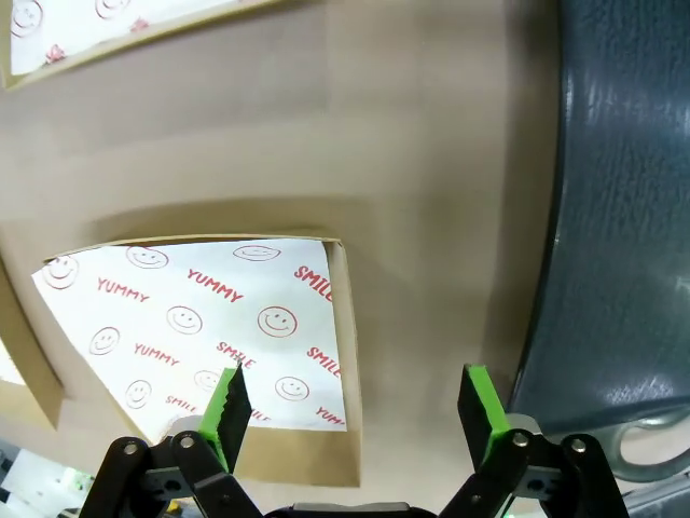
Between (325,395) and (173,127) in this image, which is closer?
(173,127)

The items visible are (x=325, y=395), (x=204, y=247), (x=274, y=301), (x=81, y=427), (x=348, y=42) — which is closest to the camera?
(x=348, y=42)

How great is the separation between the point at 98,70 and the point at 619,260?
0.756 ft

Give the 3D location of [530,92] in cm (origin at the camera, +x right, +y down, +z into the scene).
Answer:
(6.3, -6.1, 11.6)

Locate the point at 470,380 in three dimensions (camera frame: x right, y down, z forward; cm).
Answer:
(4.0, 3.8, 12.3)

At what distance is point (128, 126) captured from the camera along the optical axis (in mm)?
132

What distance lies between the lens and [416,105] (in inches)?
4.87

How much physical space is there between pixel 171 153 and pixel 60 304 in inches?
3.18

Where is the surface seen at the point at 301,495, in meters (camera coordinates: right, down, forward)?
(-0.035, 0.165, 0.249)

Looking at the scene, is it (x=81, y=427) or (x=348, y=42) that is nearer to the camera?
(x=348, y=42)

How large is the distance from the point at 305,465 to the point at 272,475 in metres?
0.020

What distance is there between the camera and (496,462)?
0.088 m

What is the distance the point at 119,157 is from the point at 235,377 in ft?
0.333

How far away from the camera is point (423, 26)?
0.110m

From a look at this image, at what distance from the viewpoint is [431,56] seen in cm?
11.5

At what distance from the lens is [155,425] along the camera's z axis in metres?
0.199

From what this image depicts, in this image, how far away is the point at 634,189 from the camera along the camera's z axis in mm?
125

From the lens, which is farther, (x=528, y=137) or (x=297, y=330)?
(x=297, y=330)

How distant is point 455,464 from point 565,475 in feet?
0.490

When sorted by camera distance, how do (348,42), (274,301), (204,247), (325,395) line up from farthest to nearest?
(325,395)
(274,301)
(204,247)
(348,42)

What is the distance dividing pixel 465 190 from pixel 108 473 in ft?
0.475

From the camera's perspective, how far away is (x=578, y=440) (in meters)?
0.090

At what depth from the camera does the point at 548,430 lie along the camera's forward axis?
19.5 centimetres
